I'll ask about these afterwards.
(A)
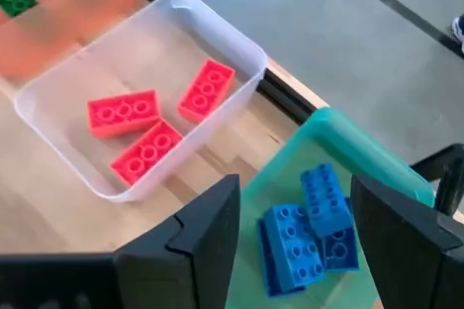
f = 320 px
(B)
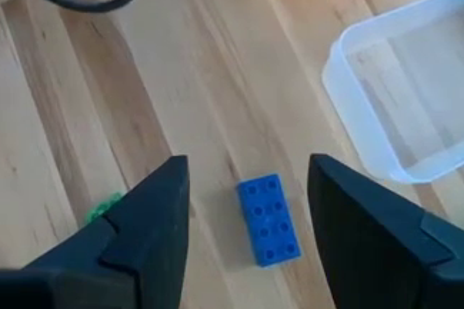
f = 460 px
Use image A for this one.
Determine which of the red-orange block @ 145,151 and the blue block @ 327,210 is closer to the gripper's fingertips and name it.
the blue block
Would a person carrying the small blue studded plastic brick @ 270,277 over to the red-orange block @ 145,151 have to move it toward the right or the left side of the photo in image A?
left
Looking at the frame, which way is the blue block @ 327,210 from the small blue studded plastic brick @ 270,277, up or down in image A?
up
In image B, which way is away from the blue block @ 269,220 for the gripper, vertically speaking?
up
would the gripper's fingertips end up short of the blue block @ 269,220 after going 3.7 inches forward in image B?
yes
